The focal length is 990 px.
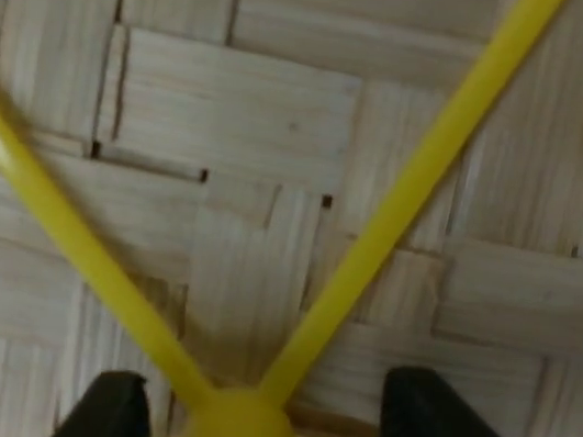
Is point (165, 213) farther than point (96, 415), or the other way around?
point (165, 213)

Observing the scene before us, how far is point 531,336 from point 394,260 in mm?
20

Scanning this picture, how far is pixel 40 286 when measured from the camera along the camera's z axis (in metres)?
0.129

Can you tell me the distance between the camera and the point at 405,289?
12.5 cm

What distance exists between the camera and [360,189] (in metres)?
0.121

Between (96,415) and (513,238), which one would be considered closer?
(96,415)

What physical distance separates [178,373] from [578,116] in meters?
0.058

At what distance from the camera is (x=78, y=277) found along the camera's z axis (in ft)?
0.418

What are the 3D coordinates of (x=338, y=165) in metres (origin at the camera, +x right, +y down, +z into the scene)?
(0.006, -0.006, 0.121)

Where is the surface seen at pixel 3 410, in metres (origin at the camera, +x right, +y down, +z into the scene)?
(-0.040, 0.026, 0.136)

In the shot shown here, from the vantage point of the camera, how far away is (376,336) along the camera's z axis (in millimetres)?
127

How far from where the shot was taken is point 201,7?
118 millimetres

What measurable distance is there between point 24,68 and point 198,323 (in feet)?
0.127

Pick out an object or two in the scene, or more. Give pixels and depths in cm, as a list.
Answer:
- lid (271, 102): 12.0 cm

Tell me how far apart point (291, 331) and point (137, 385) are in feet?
0.076

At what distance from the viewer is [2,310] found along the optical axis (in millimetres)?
131

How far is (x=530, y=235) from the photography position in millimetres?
124
